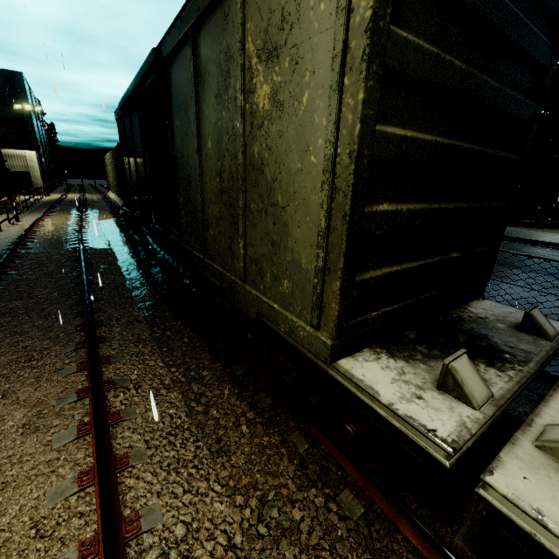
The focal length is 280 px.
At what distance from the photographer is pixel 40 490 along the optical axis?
269 cm

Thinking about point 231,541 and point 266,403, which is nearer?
point 231,541

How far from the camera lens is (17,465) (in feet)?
9.57

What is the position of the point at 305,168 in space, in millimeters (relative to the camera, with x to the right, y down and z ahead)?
(204, -880, 2209)

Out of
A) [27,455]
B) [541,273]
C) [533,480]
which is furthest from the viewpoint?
[541,273]

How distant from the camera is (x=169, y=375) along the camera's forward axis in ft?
14.6

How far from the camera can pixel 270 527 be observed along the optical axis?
99.8 inches

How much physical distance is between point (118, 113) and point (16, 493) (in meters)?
10.0

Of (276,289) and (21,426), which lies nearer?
(276,289)

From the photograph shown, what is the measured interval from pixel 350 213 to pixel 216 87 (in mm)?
2537

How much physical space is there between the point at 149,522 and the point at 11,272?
30.6 feet

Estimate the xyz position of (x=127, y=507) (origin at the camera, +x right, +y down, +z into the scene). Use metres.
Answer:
(-1.39, 2.09, 2.56)

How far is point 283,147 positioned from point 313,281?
1179 mm

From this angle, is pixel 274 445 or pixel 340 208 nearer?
pixel 340 208

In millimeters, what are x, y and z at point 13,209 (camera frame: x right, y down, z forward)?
(-15389, -4068, 16172)

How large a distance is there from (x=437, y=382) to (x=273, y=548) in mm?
1986

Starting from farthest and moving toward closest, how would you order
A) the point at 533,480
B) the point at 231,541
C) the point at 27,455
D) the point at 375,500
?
the point at 27,455, the point at 375,500, the point at 231,541, the point at 533,480

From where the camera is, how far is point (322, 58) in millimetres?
1894

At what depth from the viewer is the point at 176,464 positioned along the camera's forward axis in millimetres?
3035

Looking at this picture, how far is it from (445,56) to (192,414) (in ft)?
14.7

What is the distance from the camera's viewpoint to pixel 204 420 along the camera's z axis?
362 cm

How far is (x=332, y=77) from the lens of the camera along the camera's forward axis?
1.79m

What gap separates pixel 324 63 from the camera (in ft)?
6.19
